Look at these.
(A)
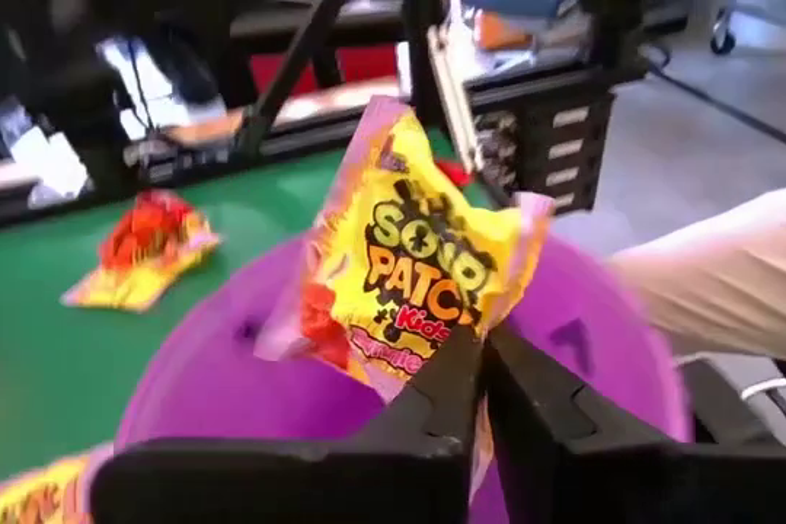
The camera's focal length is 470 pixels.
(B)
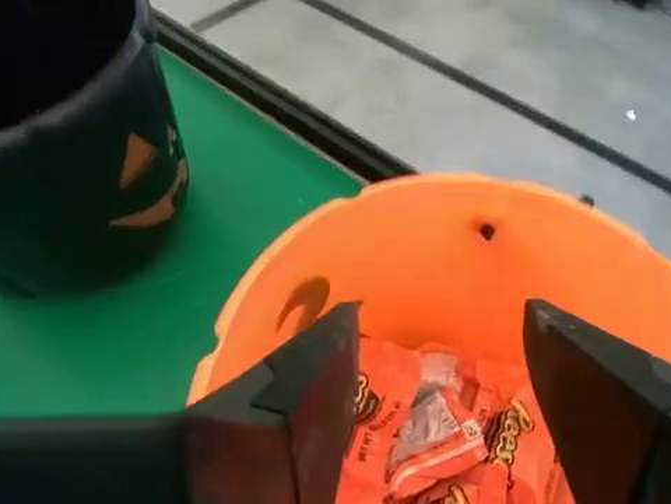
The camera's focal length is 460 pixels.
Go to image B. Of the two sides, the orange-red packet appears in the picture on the right.
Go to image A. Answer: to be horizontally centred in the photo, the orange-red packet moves right.
